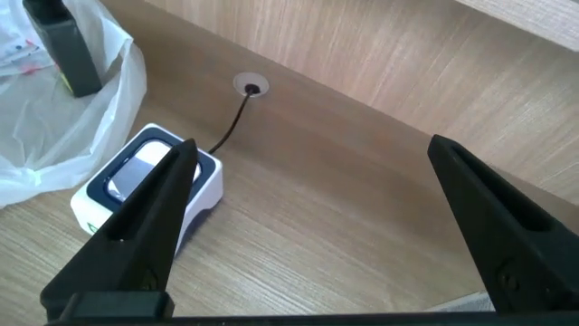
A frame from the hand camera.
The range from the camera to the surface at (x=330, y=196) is 14.9 inches.
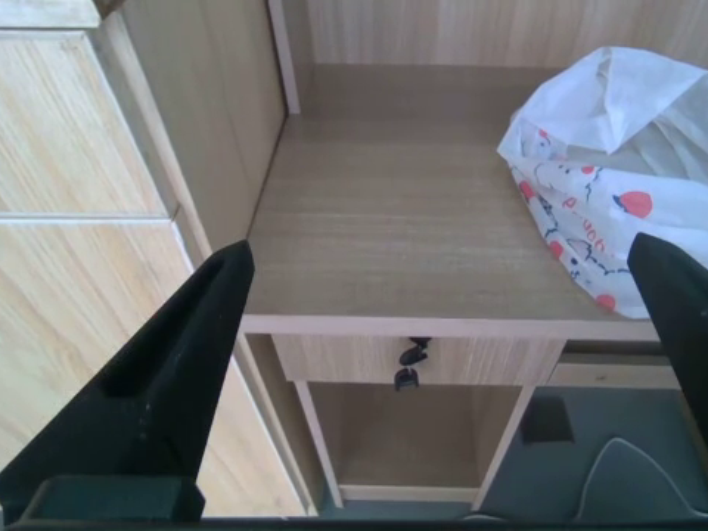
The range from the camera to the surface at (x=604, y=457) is 39.0 inches.
